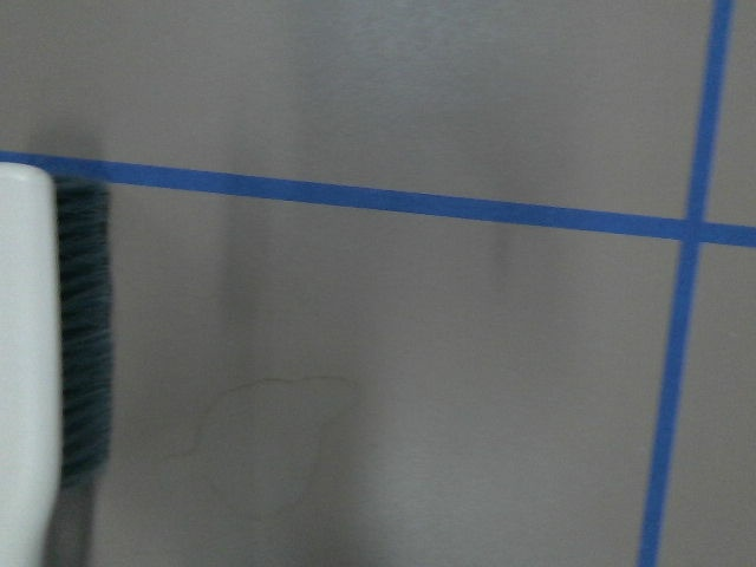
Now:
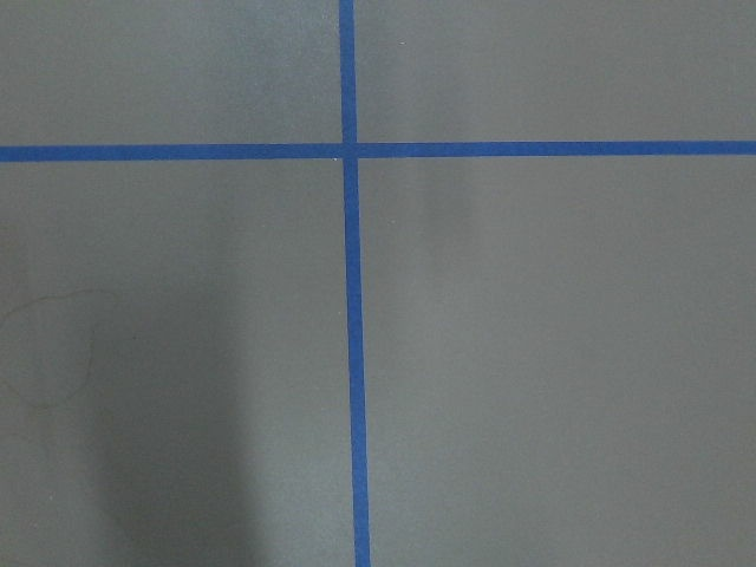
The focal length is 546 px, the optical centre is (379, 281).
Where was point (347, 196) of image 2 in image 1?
[679, 293]
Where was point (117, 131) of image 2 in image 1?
[389, 172]
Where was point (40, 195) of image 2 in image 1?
[282, 245]
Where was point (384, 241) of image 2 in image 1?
[719, 360]
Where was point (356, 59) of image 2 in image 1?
[719, 106]
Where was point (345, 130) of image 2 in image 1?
[691, 202]
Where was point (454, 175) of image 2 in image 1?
out of view
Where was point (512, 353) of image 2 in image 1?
out of view
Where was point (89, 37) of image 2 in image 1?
[367, 39]
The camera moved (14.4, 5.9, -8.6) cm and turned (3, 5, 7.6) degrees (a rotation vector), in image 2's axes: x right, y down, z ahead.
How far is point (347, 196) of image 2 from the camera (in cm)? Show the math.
Same point in image 1: (679, 293)
Lens distortion: small
Corrected for the turn = (679, 293) rotated by (-3, -5, -7.6) degrees = (621, 285)
Shift in x = 621 - 347 = 274 px
Pixels from centre = 621 - 379 = 242 px
Depth = (focal length · move right - pixels from centre · move ahead) / shift = (546 · 14.4 - 242 · (-8.6)) / 274 = (7862.4 - (-2081.2)) / 274 = 9943.6 / 274 = 36.3 cm
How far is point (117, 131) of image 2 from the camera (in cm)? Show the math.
Same point in image 1: (389, 172)
Lens distortion: small
Corrected for the turn = (389, 172) rotated by (-3, -5, -7.6) degrees = (329, 204)
Shift in x = 329 - 117 = 212 px
Pixels from centre = 329 - 379 = -50 px
Depth = (focal length · move right - pixels from centre · move ahead) / shift = (546 · 14.4 - (-50) · (-8.6)) / 212 = (7862.4 - 430) / 212 = 7432.4 / 212 = 35.1 cm
